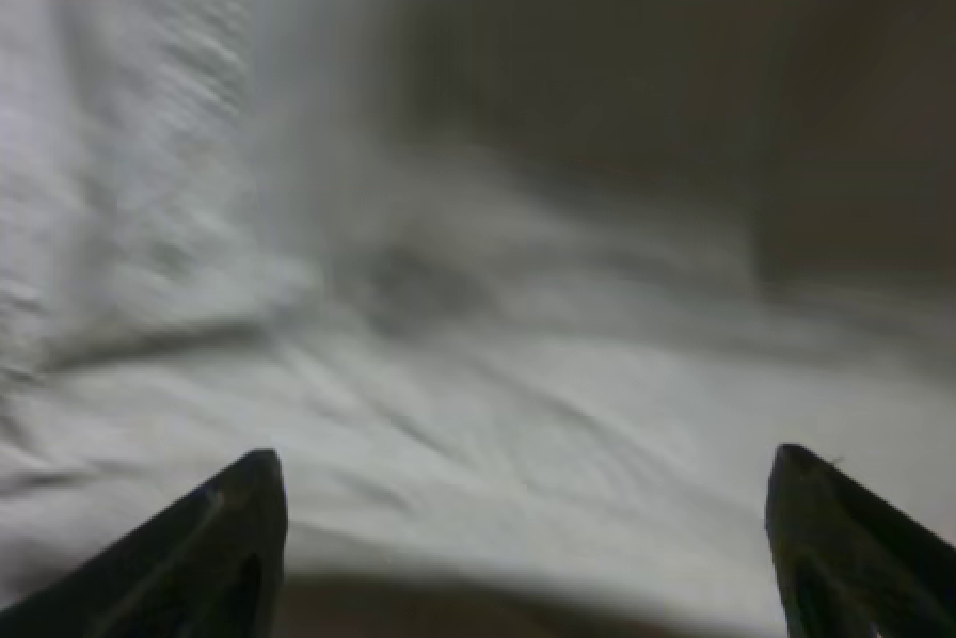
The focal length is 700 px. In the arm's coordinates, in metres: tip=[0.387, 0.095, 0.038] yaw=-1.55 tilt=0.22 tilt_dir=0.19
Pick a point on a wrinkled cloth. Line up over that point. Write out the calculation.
Wrinkled cloth: pixel (240, 94)
Going straight down, the gripper lands at: (530, 369)
Error right in the picture ≈ -0.056 m
Error up in the picture ≈ 0.056 m
Picture right, in the arm's axes = (cos(yaw), sin(yaw)) = (cos(-1.55), sin(-1.55)) = (0.021, -1.000)
Picture up, in the arm's axes = (-sin(yaw), cos(yaw)) = (1.000, 0.021)
Move = error right × picture right + error up × picture up = -0.056 × (0.021, -1.000) + 0.056 × (1.000, 0.021) = (0.055, 0.057) m
Target = tip + move = (0.387, 0.095) + (0.055, 0.057) = (0.442, 0.152) m
Distance to move = √(0.055² + 0.057²) = 0.079 m
Already lined up (within 0.02 m)? 0.079 ≥ 0.02, so no
